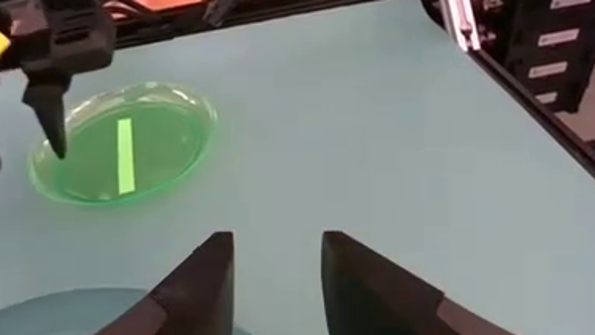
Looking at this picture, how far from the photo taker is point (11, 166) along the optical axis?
39.1 centimetres

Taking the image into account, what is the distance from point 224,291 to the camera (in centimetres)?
7.7

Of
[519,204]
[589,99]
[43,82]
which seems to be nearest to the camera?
[43,82]

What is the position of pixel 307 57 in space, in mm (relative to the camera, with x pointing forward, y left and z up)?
(482, -8, 104)

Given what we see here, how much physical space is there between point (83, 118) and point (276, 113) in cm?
17.2

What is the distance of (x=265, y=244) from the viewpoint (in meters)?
0.321

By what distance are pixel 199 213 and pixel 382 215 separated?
0.121 meters

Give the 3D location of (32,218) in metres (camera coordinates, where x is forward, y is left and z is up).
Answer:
(0.346, 0.193, -0.037)

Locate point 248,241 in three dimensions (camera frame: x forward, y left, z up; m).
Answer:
(0.323, 0.032, -0.047)

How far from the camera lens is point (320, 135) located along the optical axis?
0.398 metres

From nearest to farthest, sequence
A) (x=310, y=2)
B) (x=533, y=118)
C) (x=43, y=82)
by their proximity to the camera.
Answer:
(x=43, y=82)
(x=533, y=118)
(x=310, y=2)

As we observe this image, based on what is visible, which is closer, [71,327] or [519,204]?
[71,327]

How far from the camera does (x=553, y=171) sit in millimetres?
358

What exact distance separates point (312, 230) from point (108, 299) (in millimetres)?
134

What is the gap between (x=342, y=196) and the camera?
349 mm

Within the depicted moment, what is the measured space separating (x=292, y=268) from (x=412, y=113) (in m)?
0.173

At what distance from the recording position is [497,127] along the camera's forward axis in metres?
0.394

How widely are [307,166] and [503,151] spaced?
0.446 feet

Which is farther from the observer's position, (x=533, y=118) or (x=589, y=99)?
(x=589, y=99)

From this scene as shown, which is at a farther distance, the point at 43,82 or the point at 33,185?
the point at 33,185

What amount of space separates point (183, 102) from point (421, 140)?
20.1 cm

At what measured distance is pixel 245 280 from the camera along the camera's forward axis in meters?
0.301

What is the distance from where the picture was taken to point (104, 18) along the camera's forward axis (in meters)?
0.292
